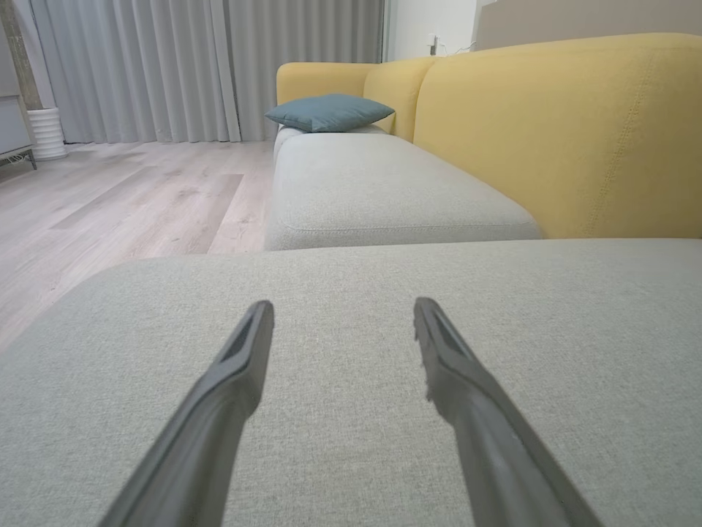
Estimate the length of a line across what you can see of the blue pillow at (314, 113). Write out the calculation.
True span ~ 64.4 cm
Edges: (266, 113), (392, 113)
Apparent span = 392 - 266 = 126 px
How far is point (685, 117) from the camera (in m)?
0.570
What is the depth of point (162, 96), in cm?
327.3
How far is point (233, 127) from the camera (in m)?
3.454
